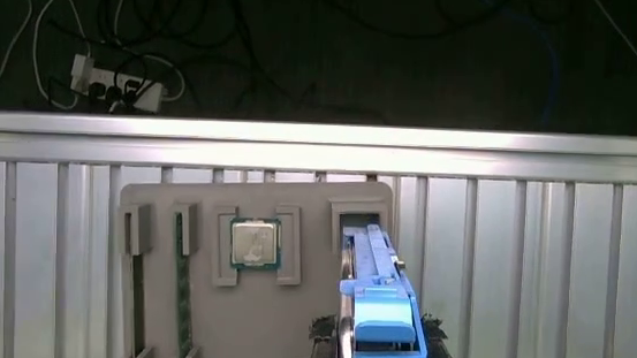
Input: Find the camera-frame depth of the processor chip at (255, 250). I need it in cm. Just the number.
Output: 33.1
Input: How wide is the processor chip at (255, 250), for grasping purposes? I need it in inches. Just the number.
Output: 1.3
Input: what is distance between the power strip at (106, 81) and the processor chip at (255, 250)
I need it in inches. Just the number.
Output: 38.7
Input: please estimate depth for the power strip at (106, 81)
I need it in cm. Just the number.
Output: 111.8
